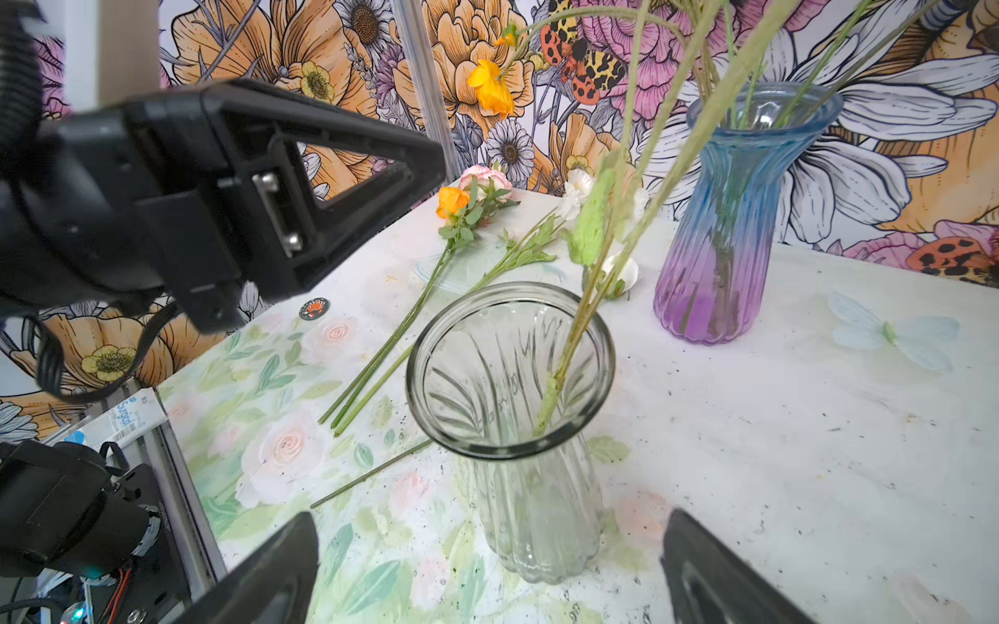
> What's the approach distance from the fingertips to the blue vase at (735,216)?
about 25.6 cm
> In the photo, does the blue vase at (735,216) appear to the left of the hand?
no
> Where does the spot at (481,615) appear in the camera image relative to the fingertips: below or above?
below
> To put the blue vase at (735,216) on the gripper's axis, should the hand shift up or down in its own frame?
up
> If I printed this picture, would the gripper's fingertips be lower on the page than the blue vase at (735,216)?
yes
